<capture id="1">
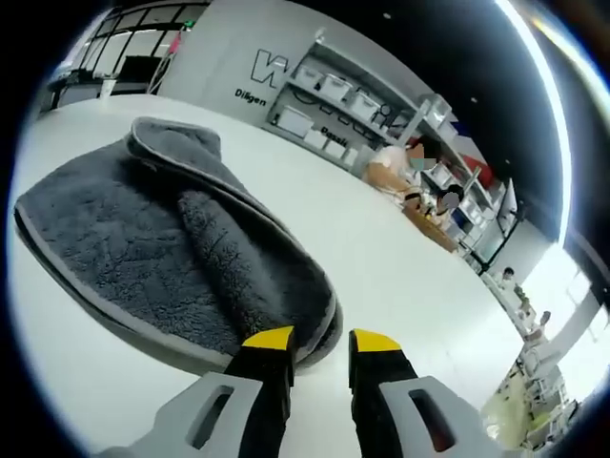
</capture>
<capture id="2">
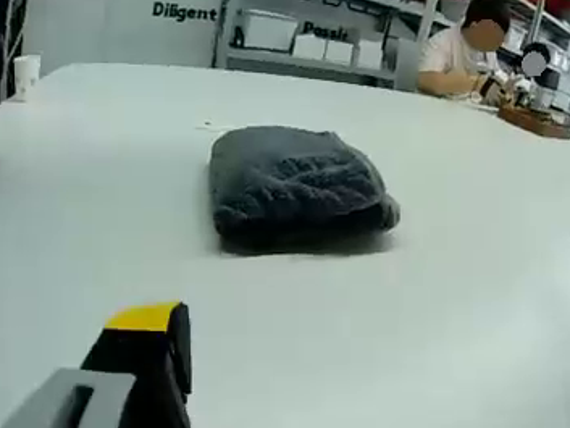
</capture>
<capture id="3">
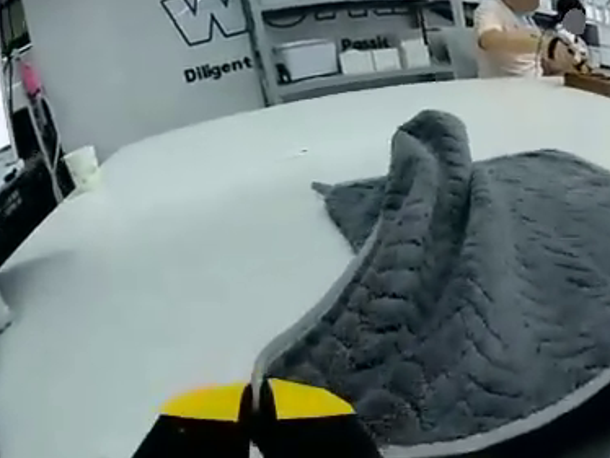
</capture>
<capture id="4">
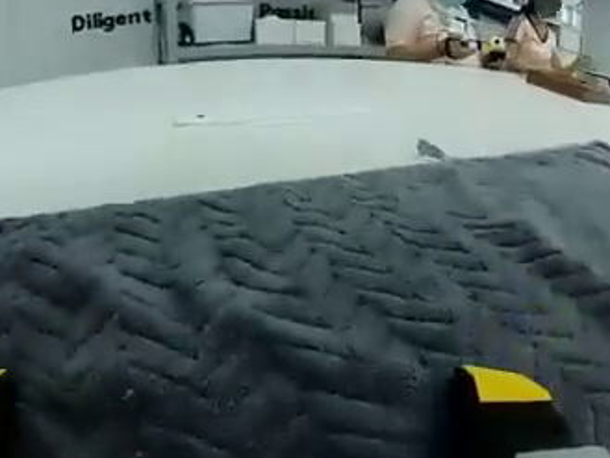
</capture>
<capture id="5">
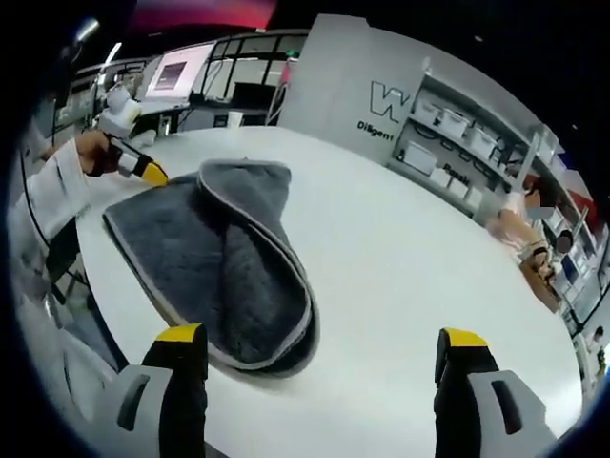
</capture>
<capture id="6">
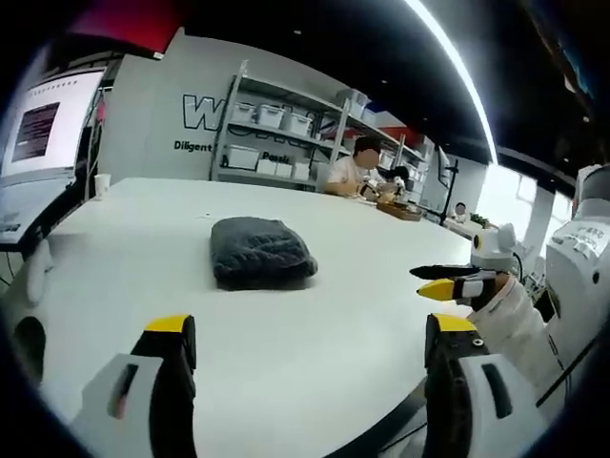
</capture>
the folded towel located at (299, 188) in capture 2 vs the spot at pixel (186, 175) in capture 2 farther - the spot at pixel (186, 175) in capture 2
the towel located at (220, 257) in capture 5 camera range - 20.1 cm
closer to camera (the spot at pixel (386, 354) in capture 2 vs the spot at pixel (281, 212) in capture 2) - the spot at pixel (386, 354) in capture 2
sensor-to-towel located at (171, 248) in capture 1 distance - 11.9 cm
